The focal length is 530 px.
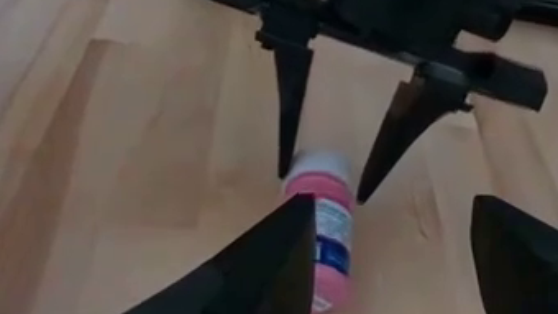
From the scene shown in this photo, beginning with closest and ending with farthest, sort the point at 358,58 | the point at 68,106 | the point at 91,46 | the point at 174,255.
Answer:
the point at 174,255
the point at 68,106
the point at 91,46
the point at 358,58

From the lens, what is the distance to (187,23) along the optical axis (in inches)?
16.31

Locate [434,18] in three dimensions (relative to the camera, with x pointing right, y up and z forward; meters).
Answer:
(0.062, 0.055, 0.203)

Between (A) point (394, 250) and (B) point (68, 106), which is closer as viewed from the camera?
(A) point (394, 250)

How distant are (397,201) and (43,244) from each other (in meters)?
0.19

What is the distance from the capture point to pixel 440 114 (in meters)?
0.26

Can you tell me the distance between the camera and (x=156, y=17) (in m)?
0.41

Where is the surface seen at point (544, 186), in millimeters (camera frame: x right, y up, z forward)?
(180, -21, 341)

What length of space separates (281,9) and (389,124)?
8.3cm

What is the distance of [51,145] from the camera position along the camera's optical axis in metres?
0.32

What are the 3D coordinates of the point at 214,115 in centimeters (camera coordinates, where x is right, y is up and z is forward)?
(-4.0, 2.7, 35.1)

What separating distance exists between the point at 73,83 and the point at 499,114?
30.0 centimetres

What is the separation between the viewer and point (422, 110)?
0.850 ft

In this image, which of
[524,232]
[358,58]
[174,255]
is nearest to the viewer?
[524,232]

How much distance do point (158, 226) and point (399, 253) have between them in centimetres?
13.0

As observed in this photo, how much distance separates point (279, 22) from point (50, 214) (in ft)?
0.50

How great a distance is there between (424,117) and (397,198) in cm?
7.5

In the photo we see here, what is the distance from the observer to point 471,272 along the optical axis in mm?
291

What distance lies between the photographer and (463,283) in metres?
0.28

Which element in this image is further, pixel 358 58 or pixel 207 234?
pixel 358 58

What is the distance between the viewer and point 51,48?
1.229 ft

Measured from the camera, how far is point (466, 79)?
0.25 metres

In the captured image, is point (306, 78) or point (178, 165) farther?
point (178, 165)
